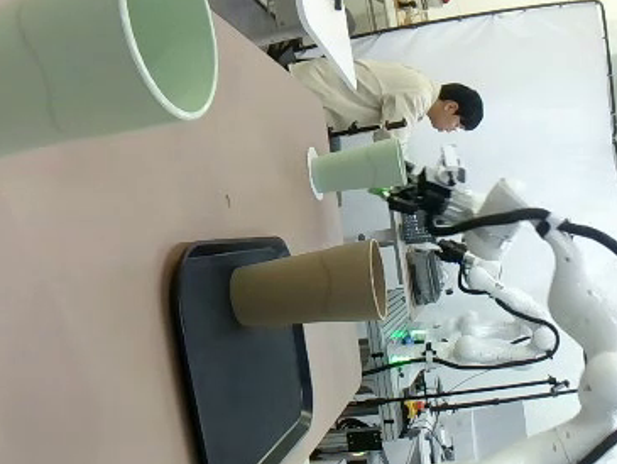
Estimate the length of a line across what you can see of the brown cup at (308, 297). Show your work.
Actual size: about 6.9 cm
Edges: (305, 254), (310, 322)
Size in the image = sqrt((310 - 305)^2 + (322 - 254)^2) = 68 px
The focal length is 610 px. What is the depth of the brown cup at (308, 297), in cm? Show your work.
Depth = focal length * actual size / size in the image = 610 * 6.9 / 68 = 61.9 cm
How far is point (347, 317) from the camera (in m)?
0.622
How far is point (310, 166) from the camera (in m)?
1.084
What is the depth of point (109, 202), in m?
0.442
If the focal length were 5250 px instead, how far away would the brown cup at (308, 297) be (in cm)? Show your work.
Depth = focal length * actual size / size in the image = 5250 * 6.9 / 68 = 532.7 cm
